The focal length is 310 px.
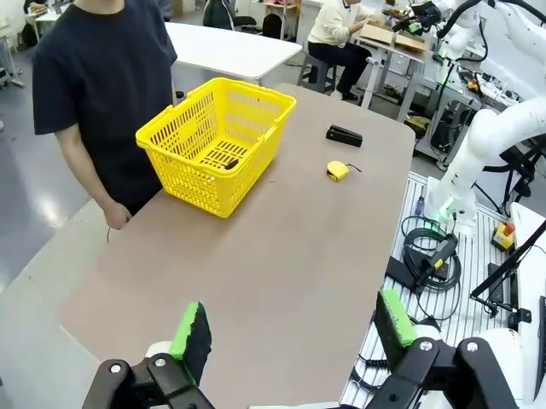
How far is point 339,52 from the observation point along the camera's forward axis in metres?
2.404

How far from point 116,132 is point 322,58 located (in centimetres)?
223.3

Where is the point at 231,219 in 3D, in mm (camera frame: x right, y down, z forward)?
(-95, 32, 737)

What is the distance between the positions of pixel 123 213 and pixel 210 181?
469 mm

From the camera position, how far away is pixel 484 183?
6.627 feet

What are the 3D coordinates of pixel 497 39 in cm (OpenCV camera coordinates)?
(181.4, -133.5, 172.2)

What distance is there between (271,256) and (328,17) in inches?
84.18

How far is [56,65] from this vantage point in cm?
53.9

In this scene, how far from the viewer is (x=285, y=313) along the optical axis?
593 millimetres

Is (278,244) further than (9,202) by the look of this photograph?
No

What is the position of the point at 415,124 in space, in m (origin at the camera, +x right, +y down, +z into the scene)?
(1.267, -0.713, 2.444)

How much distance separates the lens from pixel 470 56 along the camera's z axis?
2041 millimetres

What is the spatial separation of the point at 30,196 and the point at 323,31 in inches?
104.31

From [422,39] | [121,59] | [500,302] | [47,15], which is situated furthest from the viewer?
[47,15]

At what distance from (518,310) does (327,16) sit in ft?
7.493

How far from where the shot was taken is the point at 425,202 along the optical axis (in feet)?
3.412

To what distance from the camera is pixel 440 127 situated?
7.763 ft

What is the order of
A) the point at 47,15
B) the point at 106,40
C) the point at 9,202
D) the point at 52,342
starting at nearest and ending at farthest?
the point at 106,40
the point at 52,342
the point at 9,202
the point at 47,15

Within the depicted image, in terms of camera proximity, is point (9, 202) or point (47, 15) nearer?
point (9, 202)

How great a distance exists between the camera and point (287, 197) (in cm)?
80.2

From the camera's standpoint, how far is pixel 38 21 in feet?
8.706

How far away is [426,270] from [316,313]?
420 millimetres

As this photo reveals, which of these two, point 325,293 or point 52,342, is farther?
point 52,342
